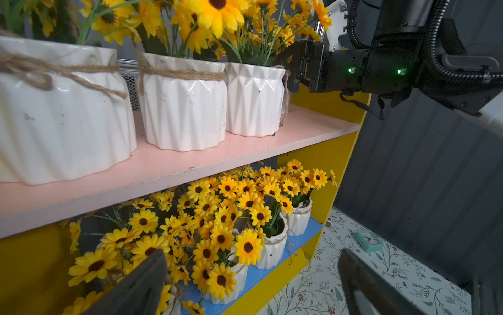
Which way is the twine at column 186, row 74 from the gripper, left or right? left
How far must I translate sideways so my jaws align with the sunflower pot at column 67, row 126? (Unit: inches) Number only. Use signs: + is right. -4.6
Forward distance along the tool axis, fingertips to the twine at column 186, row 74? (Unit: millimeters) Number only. 103
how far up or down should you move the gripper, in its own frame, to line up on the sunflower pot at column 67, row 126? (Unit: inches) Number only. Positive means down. -2.1
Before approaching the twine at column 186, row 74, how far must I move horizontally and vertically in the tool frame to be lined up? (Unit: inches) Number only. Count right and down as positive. (-2.2, -3.1)
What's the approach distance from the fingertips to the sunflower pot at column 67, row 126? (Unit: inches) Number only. 1.7
